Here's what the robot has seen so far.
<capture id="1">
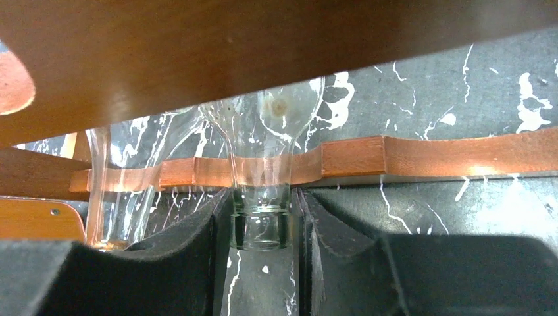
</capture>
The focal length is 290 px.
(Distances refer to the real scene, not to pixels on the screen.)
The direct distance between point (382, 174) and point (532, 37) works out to 10.0 cm.
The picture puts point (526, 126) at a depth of 12.3 cm.
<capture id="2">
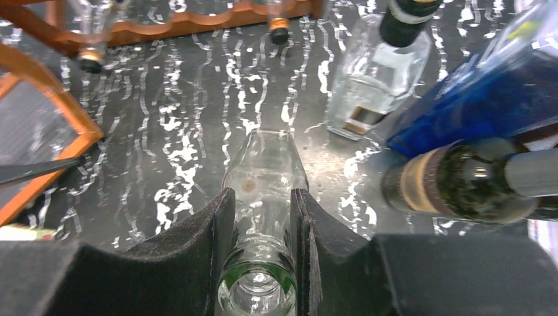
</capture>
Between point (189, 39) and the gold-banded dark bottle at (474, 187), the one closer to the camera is the gold-banded dark bottle at (474, 187).
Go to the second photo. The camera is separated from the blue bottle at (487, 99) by 20.5 cm.
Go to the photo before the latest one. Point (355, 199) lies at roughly 15.0 cm from the camera.
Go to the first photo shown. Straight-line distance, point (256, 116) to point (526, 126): 11.9 cm.
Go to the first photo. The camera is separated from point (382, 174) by 11.0 cm.
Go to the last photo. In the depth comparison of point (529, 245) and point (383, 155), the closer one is point (529, 245).
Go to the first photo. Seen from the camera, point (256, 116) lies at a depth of 13.4 cm.
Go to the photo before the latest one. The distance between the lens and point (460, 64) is 14.1 cm.
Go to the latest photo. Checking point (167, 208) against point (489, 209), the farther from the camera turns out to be point (167, 208).
